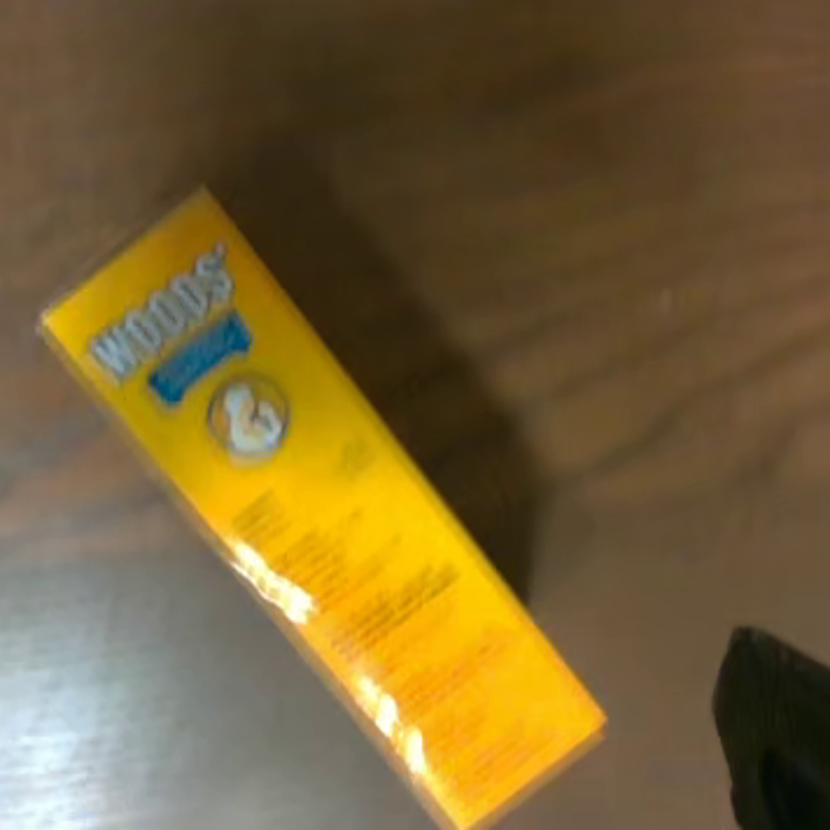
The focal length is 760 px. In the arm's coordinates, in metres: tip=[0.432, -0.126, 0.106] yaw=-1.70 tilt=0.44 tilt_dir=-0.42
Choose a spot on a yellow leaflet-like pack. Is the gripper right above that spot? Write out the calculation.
Yellow leaflet-like pack: at (178, 332)
Going straight down, the gripper lands at: (302, 578)
Error right in the image ≈ -0.025 m
Error up in the image ≈ 0.049 m
Image right, in the arm's axes = (cos(yaw), sin(yaw)) = (cos(-1.70), sin(-1.70)) = (-0.129, -0.992)
Image up, in the arm's axes = (-sin(yaw), cos(yaw)) = (0.992, -0.129)
Move = error right * image right + error up * image up = -0.025 * (-0.129, -0.992) + 0.049 * (0.992, -0.129) = (0.052, 0.018) m
Goal = tip + move = (0.432, -0.126) + (0.052, 0.018) = (0.484, -0.108) m
Length of the move = sqrt(0.052^2 + 0.018^2) = 0.055 m
Lined up (within 0.02 m)? 0.055 >= 0.02, so no
